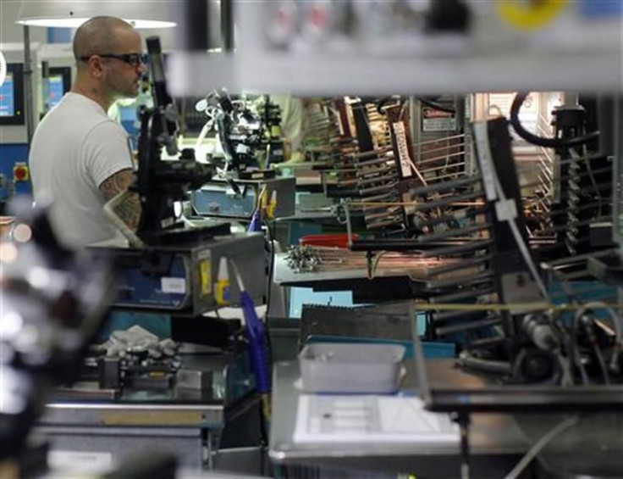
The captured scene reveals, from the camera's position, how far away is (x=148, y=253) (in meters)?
4.18

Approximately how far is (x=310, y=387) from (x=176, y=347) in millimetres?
664

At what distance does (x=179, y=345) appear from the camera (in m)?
4.47

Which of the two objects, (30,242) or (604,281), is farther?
(604,281)

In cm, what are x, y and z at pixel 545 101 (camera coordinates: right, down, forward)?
(96, -57, 718)

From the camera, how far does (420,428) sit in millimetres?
3457

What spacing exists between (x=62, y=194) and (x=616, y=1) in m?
2.97

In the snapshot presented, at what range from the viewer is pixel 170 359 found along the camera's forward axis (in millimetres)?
4303

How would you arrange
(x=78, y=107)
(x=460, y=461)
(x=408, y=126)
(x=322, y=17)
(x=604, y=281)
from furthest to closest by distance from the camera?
1. (x=408, y=126)
2. (x=78, y=107)
3. (x=604, y=281)
4. (x=460, y=461)
5. (x=322, y=17)

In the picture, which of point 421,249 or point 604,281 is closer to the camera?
point 604,281

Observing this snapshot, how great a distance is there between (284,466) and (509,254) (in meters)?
0.73

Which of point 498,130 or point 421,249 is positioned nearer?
point 498,130

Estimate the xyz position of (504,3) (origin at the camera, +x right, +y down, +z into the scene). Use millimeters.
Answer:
(271, -331, 2459)

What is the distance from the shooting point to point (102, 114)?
5.69 metres

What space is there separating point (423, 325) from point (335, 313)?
2.79 feet

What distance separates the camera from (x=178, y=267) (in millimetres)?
4172

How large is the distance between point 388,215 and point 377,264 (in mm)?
1535

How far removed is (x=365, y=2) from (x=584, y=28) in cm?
32

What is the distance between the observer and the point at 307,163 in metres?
13.8

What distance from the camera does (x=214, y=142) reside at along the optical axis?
37.2ft

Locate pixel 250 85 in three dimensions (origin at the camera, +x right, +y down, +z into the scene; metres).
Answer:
(-0.09, -0.23, 2.56)

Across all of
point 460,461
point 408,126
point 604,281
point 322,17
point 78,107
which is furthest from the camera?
point 408,126

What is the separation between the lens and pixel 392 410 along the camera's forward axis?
3.64 metres
